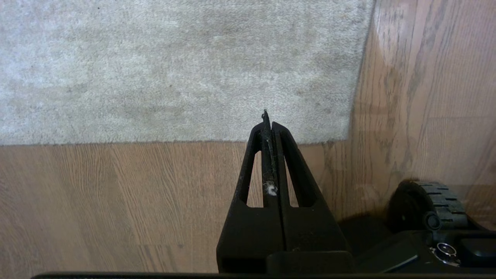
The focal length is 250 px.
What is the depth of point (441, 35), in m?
0.42
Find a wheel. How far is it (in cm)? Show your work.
Pixel: (421, 197)
Edge pixels: (387, 207), (461, 203)
Size in the image = √((461 − 387)² + (207 − 203)²) = 74 px
Actual size ≈ 14.4 cm
Depth = focal length × actual size / size in the image = 250 × 14.4 / 74 = 48.6 cm
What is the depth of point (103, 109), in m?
0.47
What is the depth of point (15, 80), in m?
0.46
